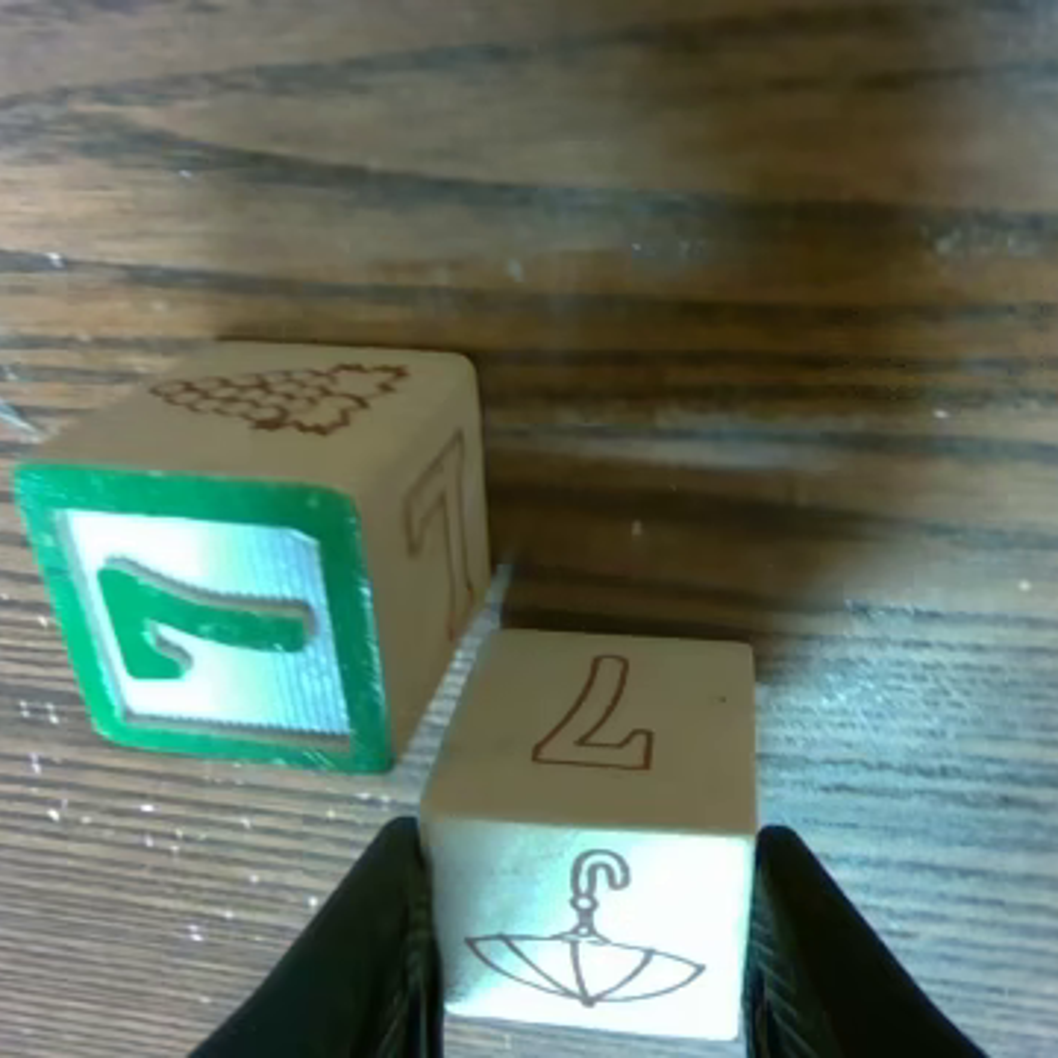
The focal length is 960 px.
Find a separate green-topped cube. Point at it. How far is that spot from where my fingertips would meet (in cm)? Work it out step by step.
Where the fingertips would meet: pixel (621, 875), depth ≈ 9.5 cm
Separate green-topped cube: pixel (257, 509), depth ≈ 7.3 cm
Ahead = object depth − fingertip depth = 7.3 − 9.5 = -2.2 cm
Right of the fingertips ≈ -2.8 cm
Down from the fingertips ≈ -3.6 cm
Straight-line distance = √(ahead² + right² + down²) = √((-2.2)² + (-2.8)² + (-3.6)²) = 5.1 cm
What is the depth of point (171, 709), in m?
0.09
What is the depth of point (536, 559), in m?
0.11
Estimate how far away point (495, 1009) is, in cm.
9.2
